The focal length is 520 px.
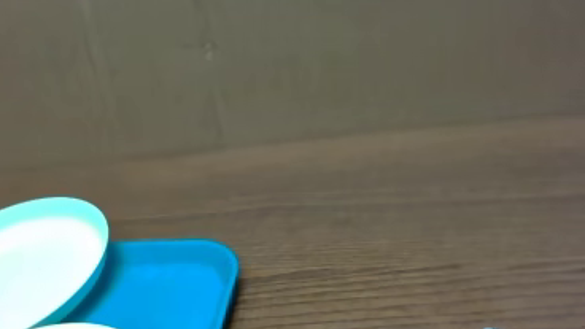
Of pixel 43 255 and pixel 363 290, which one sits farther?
pixel 43 255

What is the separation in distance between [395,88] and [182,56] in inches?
9.81

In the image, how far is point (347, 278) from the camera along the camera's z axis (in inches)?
15.53

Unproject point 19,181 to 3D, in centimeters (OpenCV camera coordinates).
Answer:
(-36.4, 2.4, 64.7)

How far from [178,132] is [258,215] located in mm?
212

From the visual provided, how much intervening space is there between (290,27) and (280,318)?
1.111 ft

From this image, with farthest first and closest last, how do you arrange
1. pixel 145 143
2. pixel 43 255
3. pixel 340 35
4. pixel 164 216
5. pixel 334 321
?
pixel 145 143 → pixel 340 35 → pixel 164 216 → pixel 43 255 → pixel 334 321

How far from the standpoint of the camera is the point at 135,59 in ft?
2.006

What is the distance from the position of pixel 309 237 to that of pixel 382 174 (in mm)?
124

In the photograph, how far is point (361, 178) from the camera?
20.93 inches

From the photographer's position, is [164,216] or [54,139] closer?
[164,216]

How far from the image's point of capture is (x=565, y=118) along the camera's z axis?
59.3cm

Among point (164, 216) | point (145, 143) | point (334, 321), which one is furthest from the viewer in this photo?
point (145, 143)

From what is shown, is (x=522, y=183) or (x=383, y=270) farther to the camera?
(x=522, y=183)

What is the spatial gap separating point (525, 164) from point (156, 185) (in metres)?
0.378

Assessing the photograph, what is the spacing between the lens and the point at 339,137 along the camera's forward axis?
2.062ft

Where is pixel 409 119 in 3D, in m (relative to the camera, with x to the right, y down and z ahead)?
(0.132, -0.051, 0.618)

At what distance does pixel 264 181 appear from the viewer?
21.76 inches

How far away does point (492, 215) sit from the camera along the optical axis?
1.467 feet

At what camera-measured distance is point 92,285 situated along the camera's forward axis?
0.389m

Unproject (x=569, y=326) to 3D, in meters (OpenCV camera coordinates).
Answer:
(0.165, 0.098, 0.333)

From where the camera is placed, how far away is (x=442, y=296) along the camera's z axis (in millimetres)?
368

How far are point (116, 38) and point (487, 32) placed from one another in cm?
41.3
